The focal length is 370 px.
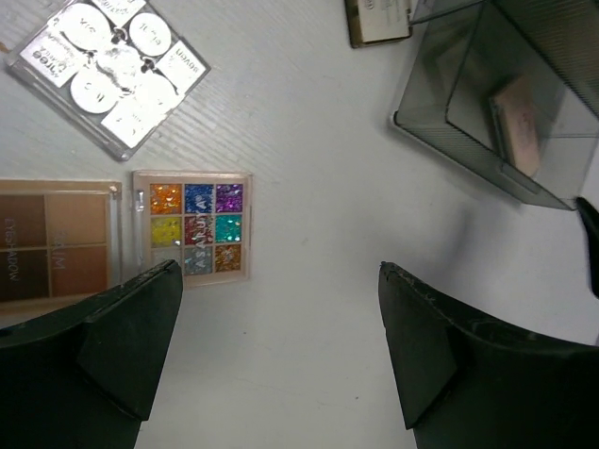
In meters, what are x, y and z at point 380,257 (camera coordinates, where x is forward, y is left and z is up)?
(0.317, -0.069, -0.028)

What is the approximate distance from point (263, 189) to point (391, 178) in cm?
11.7

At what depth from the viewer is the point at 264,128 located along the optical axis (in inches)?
9.41

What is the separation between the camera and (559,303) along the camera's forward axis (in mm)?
534

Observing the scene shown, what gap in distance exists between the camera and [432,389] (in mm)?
90

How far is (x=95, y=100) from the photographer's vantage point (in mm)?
178

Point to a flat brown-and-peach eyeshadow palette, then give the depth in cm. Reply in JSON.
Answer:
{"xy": [54, 241], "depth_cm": 18.1}

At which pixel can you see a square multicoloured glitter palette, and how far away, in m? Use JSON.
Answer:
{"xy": [191, 226], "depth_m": 0.221}

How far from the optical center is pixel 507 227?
419 millimetres

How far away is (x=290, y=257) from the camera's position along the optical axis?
26.7cm

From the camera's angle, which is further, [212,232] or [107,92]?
[212,232]

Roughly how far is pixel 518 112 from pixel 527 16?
0.415ft

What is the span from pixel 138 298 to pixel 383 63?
9.92 inches

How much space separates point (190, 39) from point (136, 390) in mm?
182

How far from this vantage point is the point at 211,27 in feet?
0.690

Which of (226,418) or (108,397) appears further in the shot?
(226,418)

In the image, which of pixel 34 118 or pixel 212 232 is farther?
pixel 212 232

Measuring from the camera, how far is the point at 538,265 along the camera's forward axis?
47.7 centimetres

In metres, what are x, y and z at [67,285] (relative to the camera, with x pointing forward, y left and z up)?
(0.188, 0.120, -0.032)
